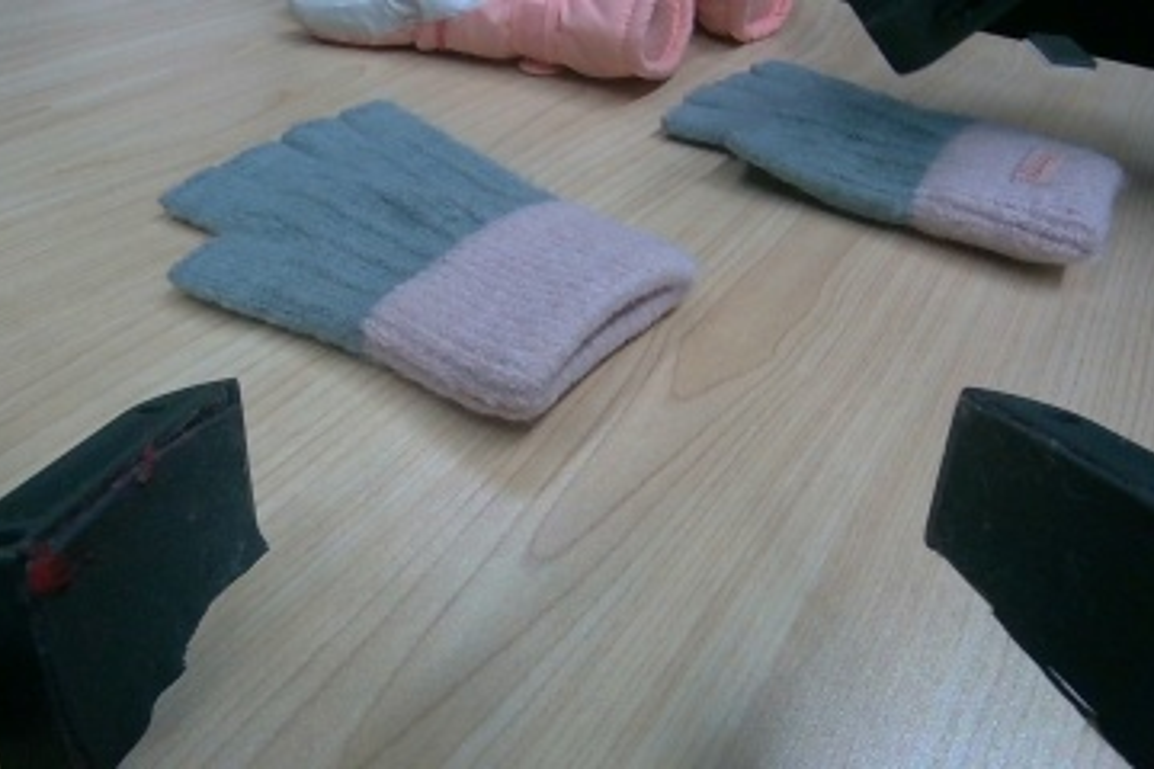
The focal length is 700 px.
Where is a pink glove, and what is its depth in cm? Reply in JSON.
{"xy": [613, 40], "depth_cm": 28.6}
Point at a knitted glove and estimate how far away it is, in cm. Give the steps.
Position in the image: (947, 174)
Endpoints: (686, 100), (1108, 221)
Span in the image = √((1108 − 686)² + (221 − 100)²) = 439 px
Actual span ≈ 15.0 cm
Depth = focal length × actual span / span in the image = 700 × 15.0 / 439 = 23.9 cm
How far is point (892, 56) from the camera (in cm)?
23.3
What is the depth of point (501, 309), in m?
0.17
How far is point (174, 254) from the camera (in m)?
0.21
